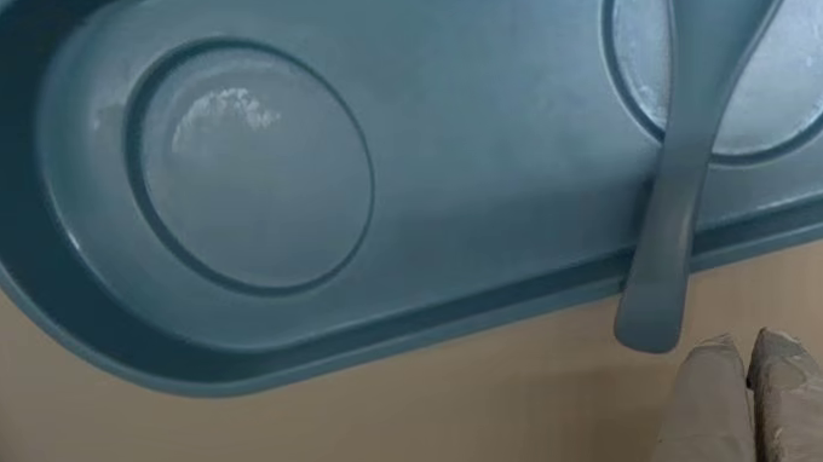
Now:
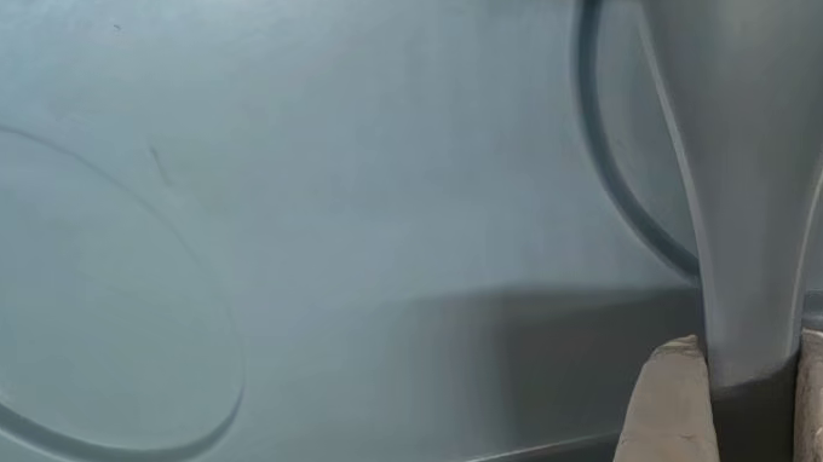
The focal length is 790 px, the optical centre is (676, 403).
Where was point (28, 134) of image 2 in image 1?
[276, 51]
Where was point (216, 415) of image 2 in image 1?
[343, 251]
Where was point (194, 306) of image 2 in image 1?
[349, 166]
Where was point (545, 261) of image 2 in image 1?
[574, 130]
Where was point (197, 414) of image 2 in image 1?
[331, 250]
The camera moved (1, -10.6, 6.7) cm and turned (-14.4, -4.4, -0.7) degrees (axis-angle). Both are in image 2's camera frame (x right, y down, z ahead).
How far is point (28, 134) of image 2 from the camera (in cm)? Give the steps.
In image 1: (276, 51)
Lens distortion: small
With the camera's turn undone = (276, 51) rotated by (14.4, 4.4, 0.7) degrees = (299, -208)
Shift in y = -208 - 134 = -342 px
Pixels from centre = -208 - 403 = -611 px
Depth = (focal length × move down - pixels from centre × move ahead) / shift = (790 × (-10.6) - (-611) × 6.7) / (-342) = (-8374 - (-4093.7)) / (-342) = -4280.3 / (-342) = 12.5 cm
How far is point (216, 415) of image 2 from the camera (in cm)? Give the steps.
In image 1: (343, 251)
Lens distortion: small
With the camera's turn undone = (343, 251) rotated by (14.4, 4.4, 0.7) degrees = (391, 34)
Shift in y = 34 - 415 = -381 px
Pixels from centre = 34 - 403 = -369 px
Depth = (focal length × move down - pixels from centre × move ahead) / shift = (790 × (-10.6) - (-369) × 6.7) / (-381) = (-8374 - (-2472.3)) / (-381) = -5901.7 / (-381) = 15.5 cm
